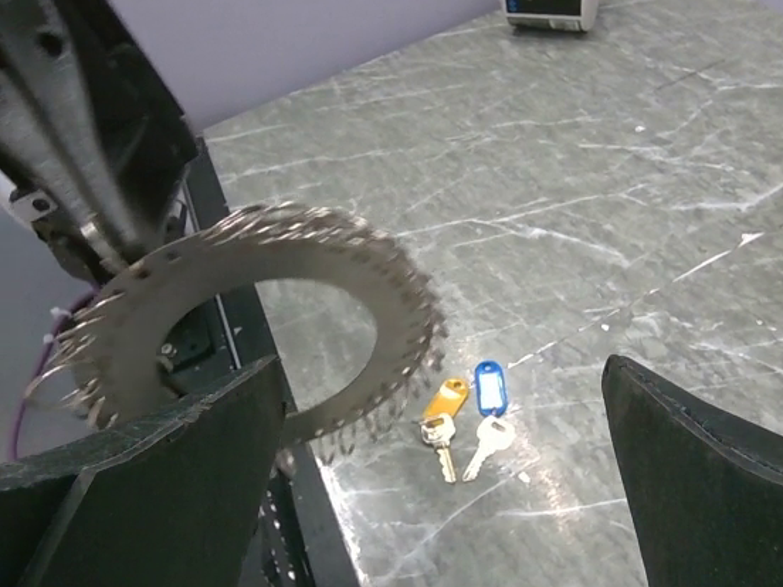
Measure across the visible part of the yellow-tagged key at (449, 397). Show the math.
Physical span ≈ 3.5 cm
Edges: (437, 416), (462, 380)
Span in the image = √((462 − 437)² + (416 − 380)²) = 44 px
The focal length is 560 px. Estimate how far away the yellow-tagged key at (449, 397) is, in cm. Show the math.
Distance from the camera = focal length × physical span ÷ span in the image = 560 × 3.5 ÷ 44 = 44.5 cm
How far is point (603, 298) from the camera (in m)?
0.478
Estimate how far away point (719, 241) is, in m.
0.496
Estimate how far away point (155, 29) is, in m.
0.641
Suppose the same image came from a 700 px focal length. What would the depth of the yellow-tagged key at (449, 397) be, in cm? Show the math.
Distance from the camera = focal length × physical span ÷ span in the image = 700 × 3.5 ÷ 44 = 55.7 cm
